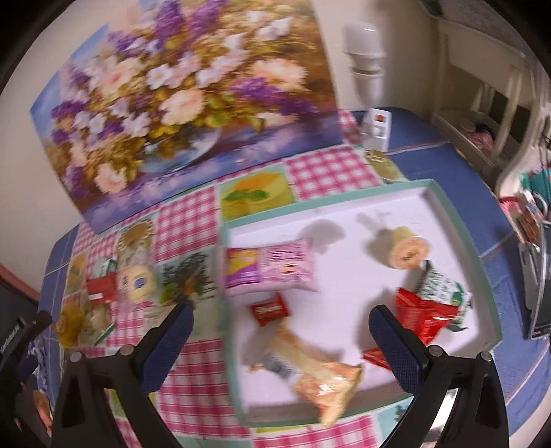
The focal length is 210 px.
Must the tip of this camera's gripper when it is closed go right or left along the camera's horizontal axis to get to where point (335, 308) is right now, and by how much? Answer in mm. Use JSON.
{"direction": "right", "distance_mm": 57}

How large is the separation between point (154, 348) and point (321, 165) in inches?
12.52

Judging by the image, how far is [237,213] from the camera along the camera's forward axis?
0.977ft

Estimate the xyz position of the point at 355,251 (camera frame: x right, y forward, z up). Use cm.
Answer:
(8.7, 23.0, -0.9)

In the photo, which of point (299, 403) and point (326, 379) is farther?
point (299, 403)

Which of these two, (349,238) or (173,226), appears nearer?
(349,238)

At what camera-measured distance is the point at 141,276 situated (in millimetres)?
225

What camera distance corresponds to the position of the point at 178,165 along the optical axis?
0.317 meters

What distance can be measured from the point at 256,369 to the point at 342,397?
0.081 metres

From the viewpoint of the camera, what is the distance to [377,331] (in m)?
0.090

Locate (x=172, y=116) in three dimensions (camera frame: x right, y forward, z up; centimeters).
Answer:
(-16.8, 25.9, 19.8)

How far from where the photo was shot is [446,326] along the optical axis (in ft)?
0.530

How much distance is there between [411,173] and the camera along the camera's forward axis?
0.895 feet

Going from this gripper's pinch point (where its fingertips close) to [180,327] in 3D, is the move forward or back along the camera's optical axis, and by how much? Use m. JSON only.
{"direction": "back", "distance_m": 0.041}

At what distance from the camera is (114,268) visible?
0.973 ft

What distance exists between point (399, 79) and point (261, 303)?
544 mm

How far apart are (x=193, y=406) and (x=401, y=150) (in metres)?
0.486

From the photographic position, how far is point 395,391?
0.145 m

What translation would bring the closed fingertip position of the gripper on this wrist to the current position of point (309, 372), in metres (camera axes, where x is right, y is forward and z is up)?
(0.022, 0.011, -0.064)

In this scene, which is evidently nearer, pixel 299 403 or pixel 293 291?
pixel 299 403

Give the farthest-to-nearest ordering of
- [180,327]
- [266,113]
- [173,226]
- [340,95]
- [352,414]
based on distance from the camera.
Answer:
[340,95] > [173,226] > [266,113] > [352,414] > [180,327]

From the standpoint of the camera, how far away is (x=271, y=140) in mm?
316

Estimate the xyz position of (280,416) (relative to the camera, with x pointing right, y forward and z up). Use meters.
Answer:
(0.001, 0.157, -0.172)

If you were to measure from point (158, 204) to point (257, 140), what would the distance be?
0.223 m

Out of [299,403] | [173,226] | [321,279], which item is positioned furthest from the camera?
[173,226]

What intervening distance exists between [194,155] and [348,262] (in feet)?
0.944

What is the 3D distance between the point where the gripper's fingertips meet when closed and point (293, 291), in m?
0.096
